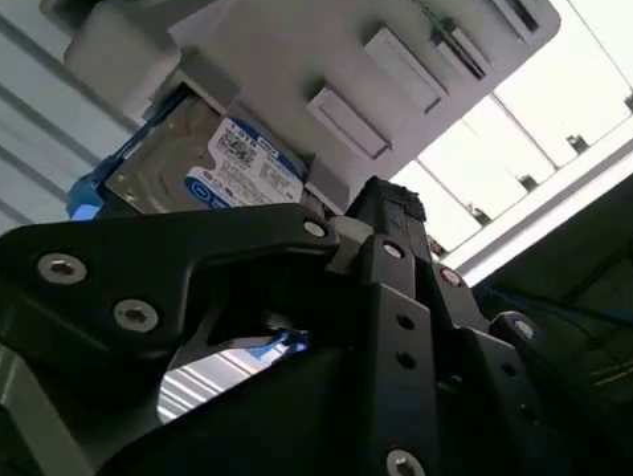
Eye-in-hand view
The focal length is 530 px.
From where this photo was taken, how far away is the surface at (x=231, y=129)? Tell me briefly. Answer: The surface at (x=231, y=129) sits about 29.6 cm away.
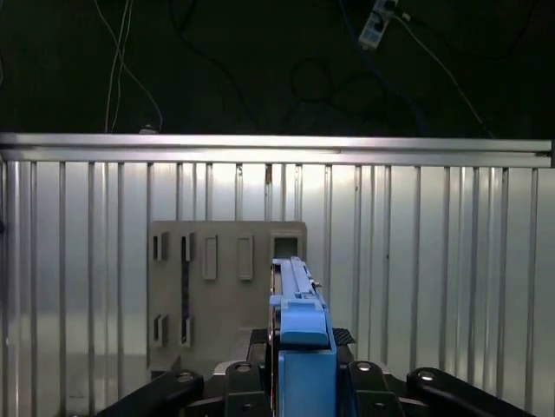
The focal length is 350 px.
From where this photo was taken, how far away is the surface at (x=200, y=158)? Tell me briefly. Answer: The surface at (x=200, y=158) sits about 46.1 cm away.
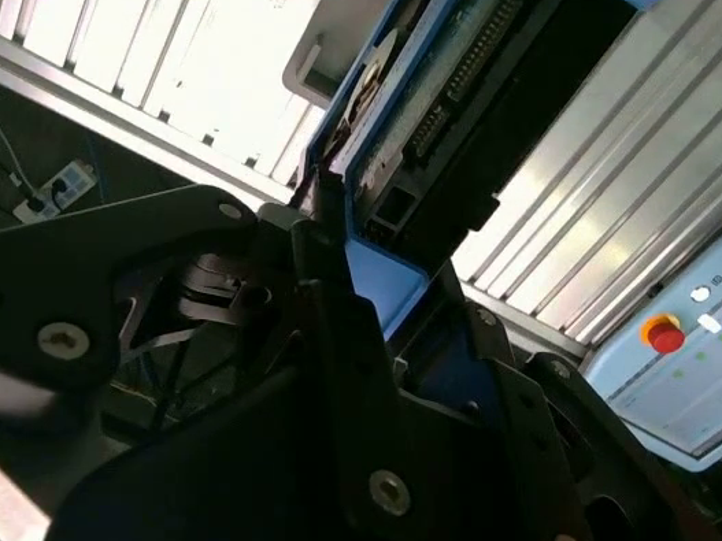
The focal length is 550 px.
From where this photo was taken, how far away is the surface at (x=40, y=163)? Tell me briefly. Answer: The surface at (x=40, y=163) sits about 129.0 cm away.
